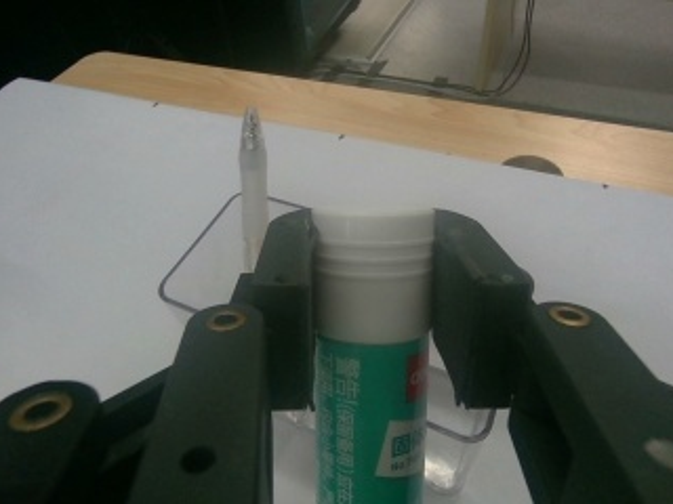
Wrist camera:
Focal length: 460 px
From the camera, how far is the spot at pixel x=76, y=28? Approximately 117.0 centimetres
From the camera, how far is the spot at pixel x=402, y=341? Approximately 9.4 centimetres
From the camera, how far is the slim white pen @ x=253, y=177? Approximately 18.5 centimetres
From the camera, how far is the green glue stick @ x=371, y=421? Approximately 9.6 centimetres
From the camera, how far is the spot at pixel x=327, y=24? Approximately 177.3 centimetres
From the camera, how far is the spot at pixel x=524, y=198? Approximately 32.2 centimetres
